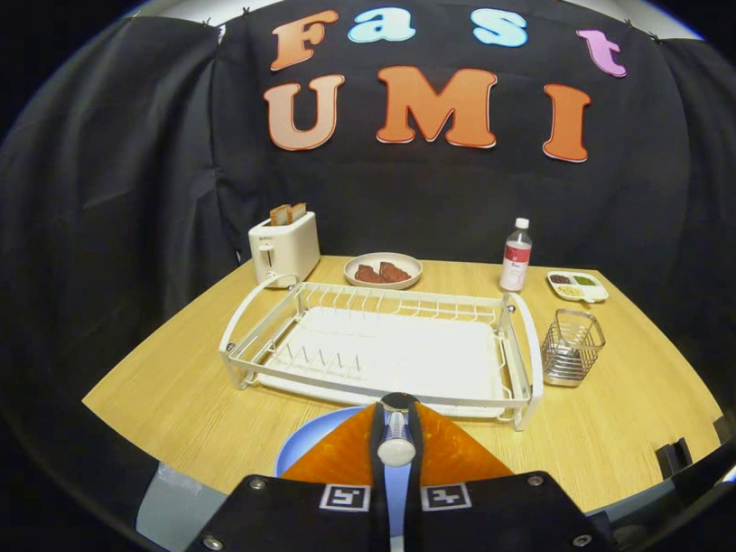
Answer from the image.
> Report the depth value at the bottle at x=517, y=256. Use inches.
22.6
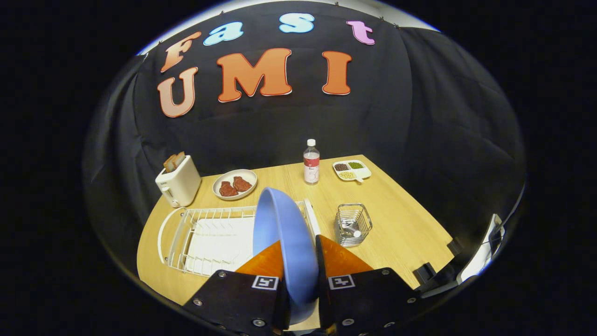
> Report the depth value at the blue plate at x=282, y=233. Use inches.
3.9
